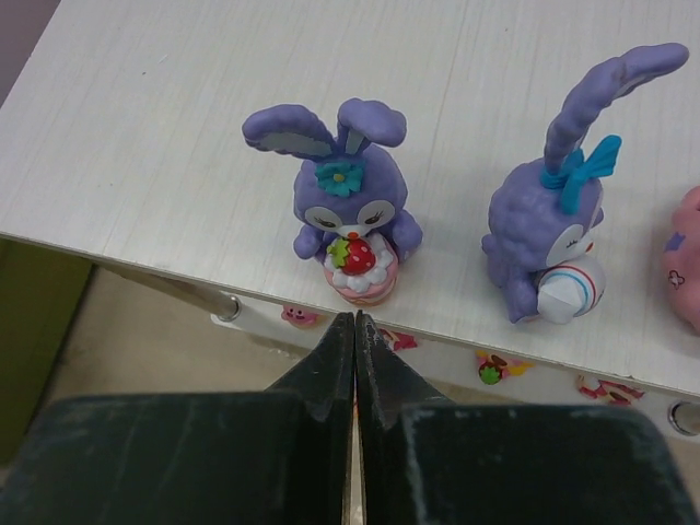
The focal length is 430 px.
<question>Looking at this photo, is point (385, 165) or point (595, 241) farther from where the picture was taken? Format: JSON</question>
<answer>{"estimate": "point (595, 241)"}</answer>
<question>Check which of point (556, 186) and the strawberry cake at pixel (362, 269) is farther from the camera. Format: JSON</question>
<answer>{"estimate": "strawberry cake at pixel (362, 269)"}</answer>
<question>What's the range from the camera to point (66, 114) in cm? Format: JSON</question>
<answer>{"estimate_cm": 22.5}</answer>
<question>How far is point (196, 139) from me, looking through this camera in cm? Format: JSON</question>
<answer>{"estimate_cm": 20.7}</answer>
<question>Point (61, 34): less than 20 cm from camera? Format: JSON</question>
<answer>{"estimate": false}</answer>
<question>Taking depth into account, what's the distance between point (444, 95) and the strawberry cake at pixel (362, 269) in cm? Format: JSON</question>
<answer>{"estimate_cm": 9.8}</answer>
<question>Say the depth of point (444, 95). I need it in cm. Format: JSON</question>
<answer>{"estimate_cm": 19.2}</answer>
